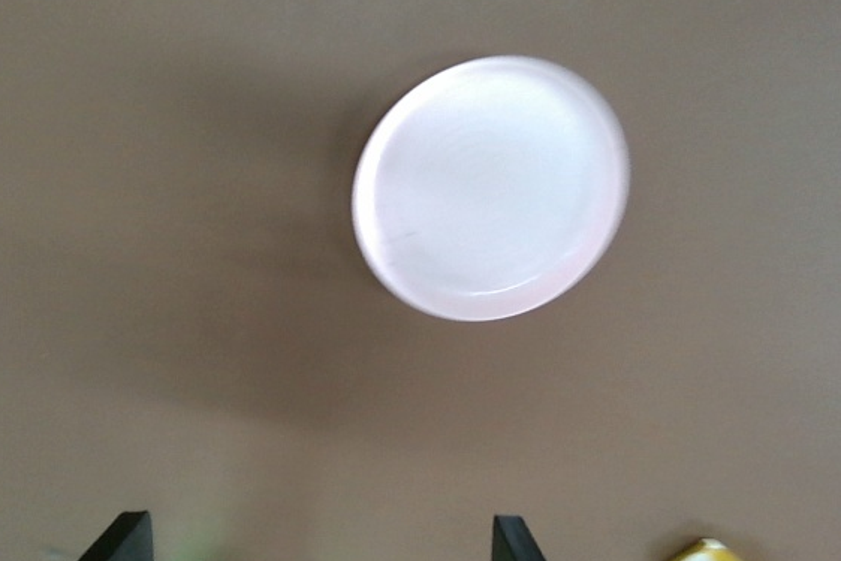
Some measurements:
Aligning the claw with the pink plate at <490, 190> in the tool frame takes 4 in right and 5 in up.
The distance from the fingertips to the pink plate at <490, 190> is 12 in.
